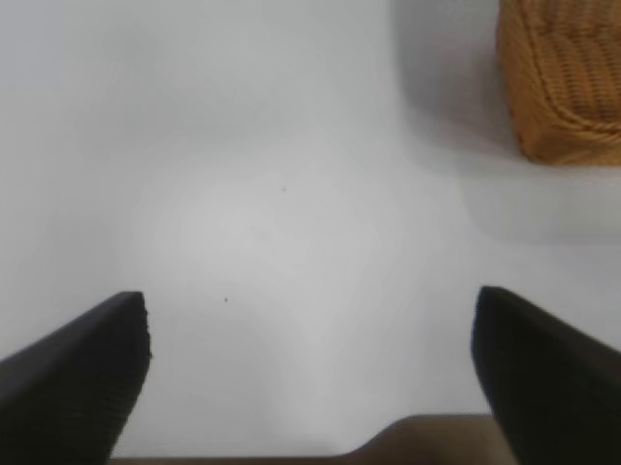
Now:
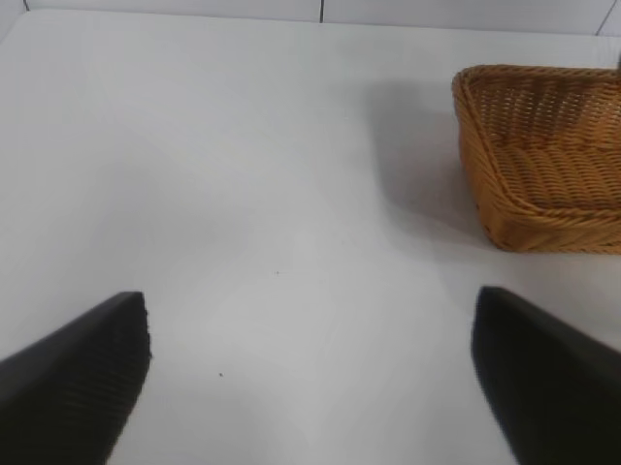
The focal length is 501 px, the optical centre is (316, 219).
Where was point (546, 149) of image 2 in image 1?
[597, 38]
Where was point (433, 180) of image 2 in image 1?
[461, 77]
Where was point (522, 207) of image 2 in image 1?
[567, 121]
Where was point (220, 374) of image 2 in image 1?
[225, 299]
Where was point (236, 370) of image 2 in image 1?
[240, 294]
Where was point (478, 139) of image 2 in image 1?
[523, 31]
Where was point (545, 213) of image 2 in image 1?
[593, 128]
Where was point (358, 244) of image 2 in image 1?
[373, 154]
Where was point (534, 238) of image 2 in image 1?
[573, 153]
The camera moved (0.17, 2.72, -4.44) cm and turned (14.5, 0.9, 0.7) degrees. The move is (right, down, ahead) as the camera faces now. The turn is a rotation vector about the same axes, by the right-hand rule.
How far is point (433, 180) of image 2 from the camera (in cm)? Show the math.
Same point in image 1: (461, 77)
Lens distortion: small
Without the rotation = (461, 77) rotated by (-14.5, -0.9, -0.7) degrees = (446, 206)
Disparity in y = 206 - 180 = 26 px
Pixels from centre = 206 - 219 = -13 px
Depth = (focal length × move down - pixels from centre × move ahead) / disparity = (501 × 2.72 - (-13) × (-4.44)) / 26 = (1362.72 - 57.72) / 26 = 1305 / 26 = 50.2 cm
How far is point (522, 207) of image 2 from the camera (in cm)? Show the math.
Same point in image 1: (567, 121)
Lens distortion: small
Without the rotation = (567, 121) rotated by (-14.5, -0.9, -0.7) degrees = (553, 246)
Disparity in y = 246 - 207 = 39 px
Pixels from centre = 246 - 219 = 27 px
Depth = (focal length × move down - pixels from centre × move ahead) / disparity = (501 × 2.72 - 27 × (-4.44)) / 39 = (1362.72 - (-119.88)) / 39 = 1482.6 / 39 = 38.0 cm
